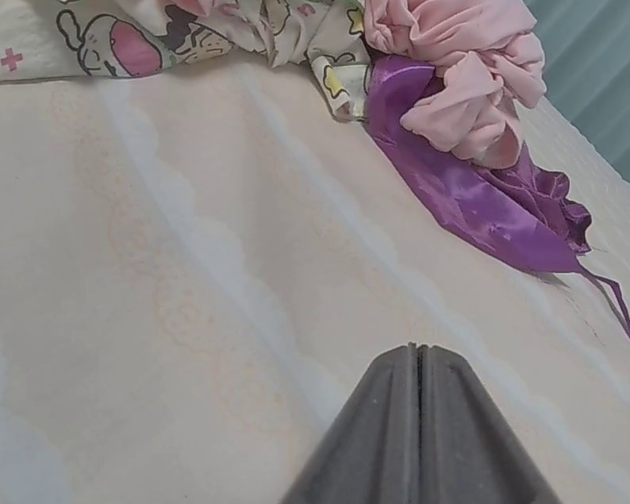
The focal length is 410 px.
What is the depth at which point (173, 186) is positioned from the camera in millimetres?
147

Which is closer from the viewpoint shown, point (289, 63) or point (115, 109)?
point (115, 109)

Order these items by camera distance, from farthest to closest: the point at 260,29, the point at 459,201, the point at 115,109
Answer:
the point at 459,201 > the point at 260,29 > the point at 115,109

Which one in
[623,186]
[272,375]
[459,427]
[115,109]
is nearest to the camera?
[459,427]

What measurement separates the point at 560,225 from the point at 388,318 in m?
0.21

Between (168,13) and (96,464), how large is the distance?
0.537 ft

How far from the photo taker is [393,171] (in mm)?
236

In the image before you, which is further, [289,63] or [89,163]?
[289,63]

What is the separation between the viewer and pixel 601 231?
401 millimetres

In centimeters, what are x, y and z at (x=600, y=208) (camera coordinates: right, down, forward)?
(37.2, -4.2, 46.0)

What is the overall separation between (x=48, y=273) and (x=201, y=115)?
96 millimetres

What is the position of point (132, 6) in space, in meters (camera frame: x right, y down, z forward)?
(-0.080, -0.094, 0.147)

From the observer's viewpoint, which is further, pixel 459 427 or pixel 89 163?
pixel 89 163

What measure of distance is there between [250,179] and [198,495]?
113 millimetres

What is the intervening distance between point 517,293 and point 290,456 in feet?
0.55

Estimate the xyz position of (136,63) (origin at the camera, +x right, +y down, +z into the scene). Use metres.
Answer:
(-0.080, -0.075, 0.162)

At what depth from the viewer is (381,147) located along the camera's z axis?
0.805ft

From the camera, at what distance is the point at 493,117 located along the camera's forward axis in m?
0.23

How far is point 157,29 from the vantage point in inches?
6.30

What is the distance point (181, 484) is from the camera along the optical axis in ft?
0.32

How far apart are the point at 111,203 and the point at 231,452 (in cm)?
8.1

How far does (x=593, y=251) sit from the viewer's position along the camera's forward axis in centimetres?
34.1

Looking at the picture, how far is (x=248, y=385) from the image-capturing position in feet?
0.40
